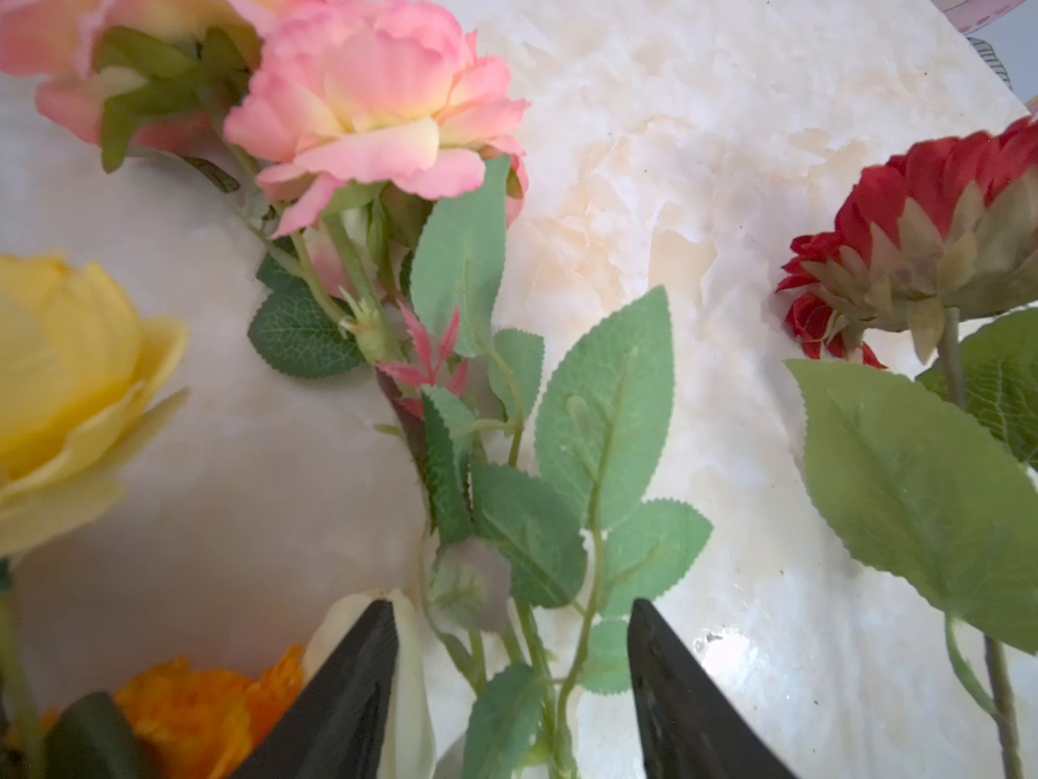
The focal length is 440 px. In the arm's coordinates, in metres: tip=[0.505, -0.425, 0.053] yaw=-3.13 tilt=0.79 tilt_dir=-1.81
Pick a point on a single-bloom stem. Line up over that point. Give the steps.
Single-bloom stem: at (950, 345)
Spot straight below the gripper: (484, 599)
Error right in the picture ≈ 0.152 m
Error up in the picture ≈ 0.074 m
Picture right, in the arm's axes = (cos(yaw), sin(yaw)) = (cos(-3.13), sin(-3.13)) = (-1.000, -0.012)
Picture up, in the arm's axes = (-sin(yaw), cos(yaw)) = (0.012, -1.000)
Move = error right × picture right + error up × picture up = 0.152 × (-1.000, -0.012) + 0.074 × (0.012, -1.000) = (-0.151, -0.076) m
Target = tip + move = (0.505, -0.425) + (-0.151, -0.076) = (0.354, -0.501) m
Distance to move = √((-0.151)² + (-0.076)²) = 0.169 m
Already lined up (within 0.02 m)? 0.169 ≥ 0.02, so no
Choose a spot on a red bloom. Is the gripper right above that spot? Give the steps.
Red bloom: at (967, 225)
Spot straight below the gripper: (484, 599)
Error right in the picture ≈ 0.133 m
Error up in the picture ≈ 0.099 m
Picture right, in the arm's axes = (cos(yaw), sin(yaw)) = (cos(-3.13), sin(-3.13)) = (-1.000, -0.012)
Picture up, in the arm's axes = (-sin(yaw), cos(yaw)) = (0.012, -1.000)
Move = error right × picture right + error up × picture up = 0.133 × (-1.000, -0.012) + 0.099 × (0.012, -1.000) = (-0.132, -0.101) m
Target = tip + move = (0.505, -0.425) + (-0.132, -0.101) = (0.373, -0.526) m
Distance to move = √((-0.132)² + (-0.101)²) = 0.166 m
Lined up (within 0.02 m)? 0.166 ≥ 0.02, so no
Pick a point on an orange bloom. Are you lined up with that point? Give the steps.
Orange bloom: at (202, 715)
Spot straight below the gripper: (484, 599)
Error right in the picture ≈ -0.057 m
Error up in the picture ≈ -0.010 m
Picture right, in the arm's axes = (cos(yaw), sin(yaw)) = (cos(-3.13), sin(-3.13)) = (-1.000, -0.012)
Picture up, in the arm's axes = (-sin(yaw), cos(yaw)) = (0.012, -1.000)
Move = error right × picture right + error up × picture up = -0.057 × (-1.000, -0.012) + (-0.010) × (0.012, -1.000) = (0.057, 0.011) m
Target = tip + move = (0.505, -0.425) + (0.057, 0.011) = (0.562, -0.414) m
Distance to move = √(0.057² + 0.011²) = 0.058 m
Lined up (within 0.02 m)? 0.058 ≥ 0.02, so no
